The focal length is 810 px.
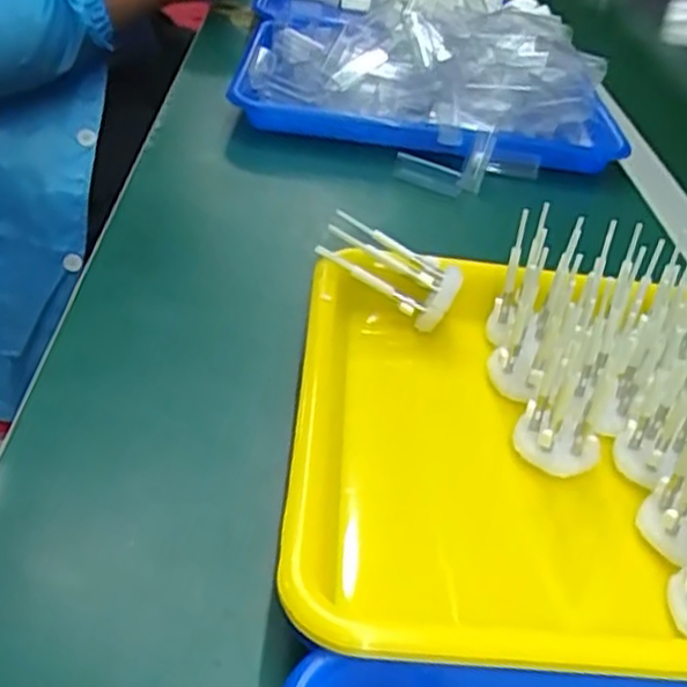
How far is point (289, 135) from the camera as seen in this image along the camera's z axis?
2.208ft

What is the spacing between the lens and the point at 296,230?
0.556 m

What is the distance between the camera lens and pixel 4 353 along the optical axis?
1.023m

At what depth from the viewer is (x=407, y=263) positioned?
1.402 ft

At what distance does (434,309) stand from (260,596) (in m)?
0.184

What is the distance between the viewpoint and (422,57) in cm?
69.9

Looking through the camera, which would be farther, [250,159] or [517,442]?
[250,159]

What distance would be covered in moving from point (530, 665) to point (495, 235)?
414mm

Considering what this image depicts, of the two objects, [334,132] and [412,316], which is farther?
[334,132]

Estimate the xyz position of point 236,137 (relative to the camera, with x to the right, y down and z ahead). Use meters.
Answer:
(-0.087, -0.168, 0.668)

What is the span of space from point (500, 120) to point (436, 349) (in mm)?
328

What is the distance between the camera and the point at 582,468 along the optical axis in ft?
1.163

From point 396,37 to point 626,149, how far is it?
0.218m

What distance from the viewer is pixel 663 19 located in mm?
2046

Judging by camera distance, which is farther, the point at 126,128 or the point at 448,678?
the point at 126,128

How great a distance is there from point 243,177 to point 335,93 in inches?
5.02

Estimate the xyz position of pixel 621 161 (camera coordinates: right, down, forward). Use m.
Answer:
(0.229, -0.150, 0.661)

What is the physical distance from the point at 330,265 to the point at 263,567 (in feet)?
0.585

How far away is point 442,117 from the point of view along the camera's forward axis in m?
0.684

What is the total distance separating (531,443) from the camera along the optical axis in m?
0.357

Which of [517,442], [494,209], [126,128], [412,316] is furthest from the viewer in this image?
[126,128]

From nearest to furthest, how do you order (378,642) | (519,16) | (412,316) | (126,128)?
1. (378,642)
2. (412,316)
3. (519,16)
4. (126,128)

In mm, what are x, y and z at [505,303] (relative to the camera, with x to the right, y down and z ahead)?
(87, -21, 430)
